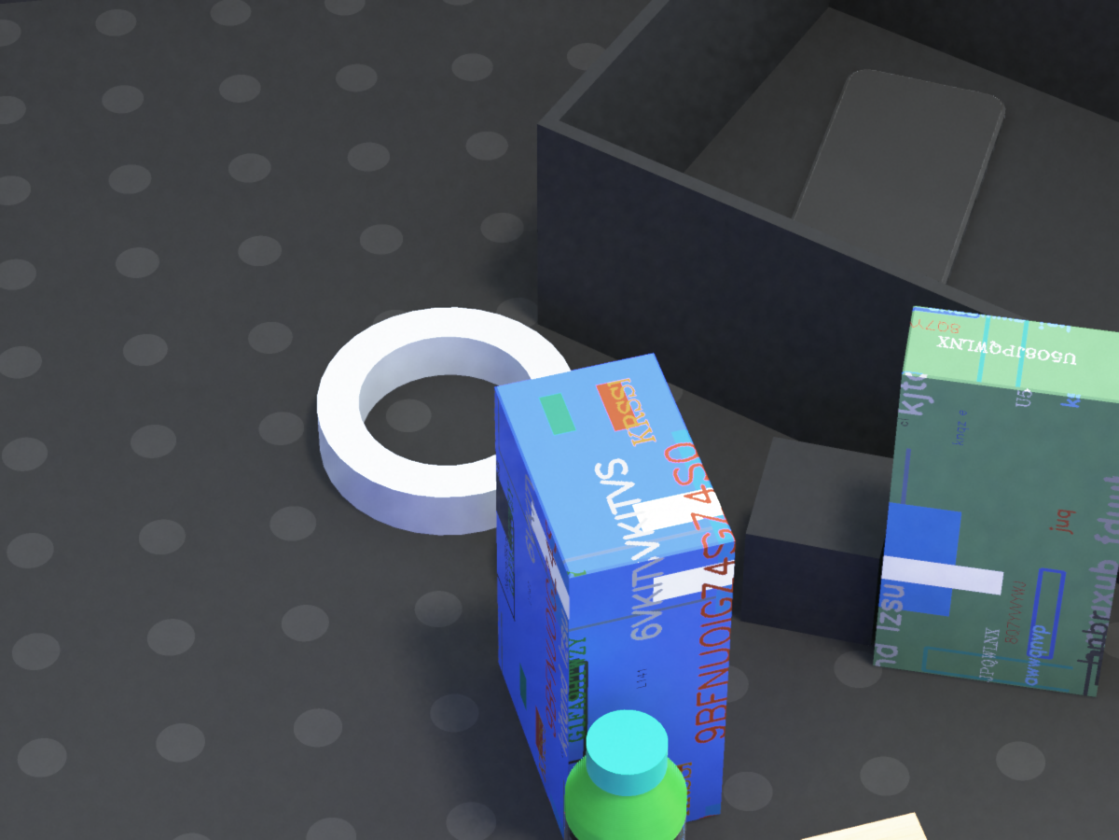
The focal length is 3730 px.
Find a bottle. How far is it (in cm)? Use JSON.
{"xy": [626, 783], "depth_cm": 136.5}
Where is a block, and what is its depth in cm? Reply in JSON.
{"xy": [817, 541], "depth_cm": 149.7}
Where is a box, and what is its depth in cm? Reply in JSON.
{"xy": [611, 571], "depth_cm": 134.4}
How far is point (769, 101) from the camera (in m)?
1.753
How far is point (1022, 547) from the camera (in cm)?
145.5
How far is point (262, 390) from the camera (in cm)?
162.9
